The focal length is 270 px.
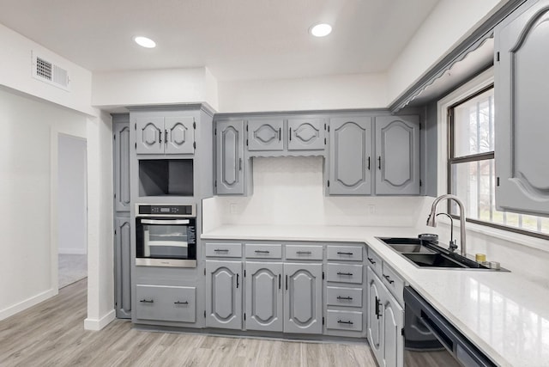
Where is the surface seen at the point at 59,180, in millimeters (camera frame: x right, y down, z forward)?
(-4155, -50, 5207)

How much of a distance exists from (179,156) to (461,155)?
2.50 meters

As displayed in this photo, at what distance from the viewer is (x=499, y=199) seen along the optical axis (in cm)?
114

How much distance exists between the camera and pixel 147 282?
2.63 m

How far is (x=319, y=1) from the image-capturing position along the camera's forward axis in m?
1.63

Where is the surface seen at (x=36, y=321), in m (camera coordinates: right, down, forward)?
(-2.51, 1.46, 2.84)

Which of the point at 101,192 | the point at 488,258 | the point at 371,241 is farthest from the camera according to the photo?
the point at 101,192

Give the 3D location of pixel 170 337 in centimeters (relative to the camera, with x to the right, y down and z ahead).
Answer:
(-99, 146, 256)

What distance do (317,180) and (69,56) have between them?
262 cm

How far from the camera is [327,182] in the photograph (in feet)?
9.27

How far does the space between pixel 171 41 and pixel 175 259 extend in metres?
1.90

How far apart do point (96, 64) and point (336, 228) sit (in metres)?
2.86

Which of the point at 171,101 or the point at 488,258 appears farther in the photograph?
the point at 171,101

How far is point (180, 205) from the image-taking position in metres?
2.58

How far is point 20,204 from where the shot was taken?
10.3 ft

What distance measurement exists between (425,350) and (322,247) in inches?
49.3

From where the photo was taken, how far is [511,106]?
107cm

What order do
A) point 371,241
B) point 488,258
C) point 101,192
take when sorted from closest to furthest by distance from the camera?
point 488,258, point 371,241, point 101,192

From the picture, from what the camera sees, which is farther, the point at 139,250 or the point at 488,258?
the point at 139,250

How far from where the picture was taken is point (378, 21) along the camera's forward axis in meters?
1.83

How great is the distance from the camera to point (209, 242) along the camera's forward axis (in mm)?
2572

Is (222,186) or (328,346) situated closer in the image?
(328,346)

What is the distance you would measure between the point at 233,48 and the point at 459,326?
89.7 inches
